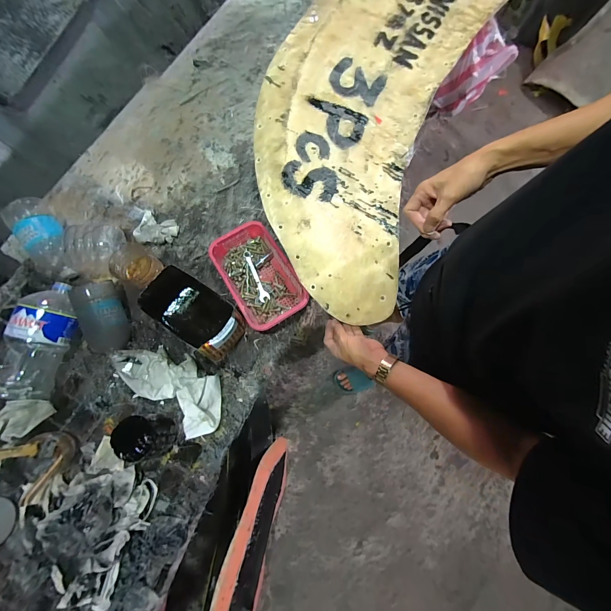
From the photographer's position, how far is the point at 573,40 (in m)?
1.574

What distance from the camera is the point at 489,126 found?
1.753m

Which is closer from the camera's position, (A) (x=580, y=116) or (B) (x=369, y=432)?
(A) (x=580, y=116)

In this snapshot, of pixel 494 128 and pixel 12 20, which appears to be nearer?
pixel 12 20

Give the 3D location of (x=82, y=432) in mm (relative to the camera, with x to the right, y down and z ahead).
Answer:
(-445, 253, 576)

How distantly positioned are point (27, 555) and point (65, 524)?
6.9 cm

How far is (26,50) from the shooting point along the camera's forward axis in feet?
3.222

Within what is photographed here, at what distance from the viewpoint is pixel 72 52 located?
108.7cm

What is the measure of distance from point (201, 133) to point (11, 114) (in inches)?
31.41

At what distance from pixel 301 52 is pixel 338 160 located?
272mm

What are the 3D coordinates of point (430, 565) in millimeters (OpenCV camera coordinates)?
(499, 1041, 1157)

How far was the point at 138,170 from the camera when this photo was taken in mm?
715

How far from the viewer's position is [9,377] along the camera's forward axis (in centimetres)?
52.7

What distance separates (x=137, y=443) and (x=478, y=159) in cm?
68.8

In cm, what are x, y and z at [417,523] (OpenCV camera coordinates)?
(47.3, 92.6, 122.7)

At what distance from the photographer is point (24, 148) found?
1.021 meters

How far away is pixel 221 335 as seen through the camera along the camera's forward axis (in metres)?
0.515

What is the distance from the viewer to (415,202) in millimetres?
442

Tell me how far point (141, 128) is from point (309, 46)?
0.456 m

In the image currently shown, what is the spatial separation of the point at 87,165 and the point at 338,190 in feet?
2.091

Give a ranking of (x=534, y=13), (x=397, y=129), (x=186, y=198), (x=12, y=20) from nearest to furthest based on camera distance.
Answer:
(x=397, y=129)
(x=186, y=198)
(x=12, y=20)
(x=534, y=13)

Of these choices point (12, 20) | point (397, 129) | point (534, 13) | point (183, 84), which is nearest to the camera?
point (397, 129)

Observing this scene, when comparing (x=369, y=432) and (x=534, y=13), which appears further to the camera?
(x=534, y=13)
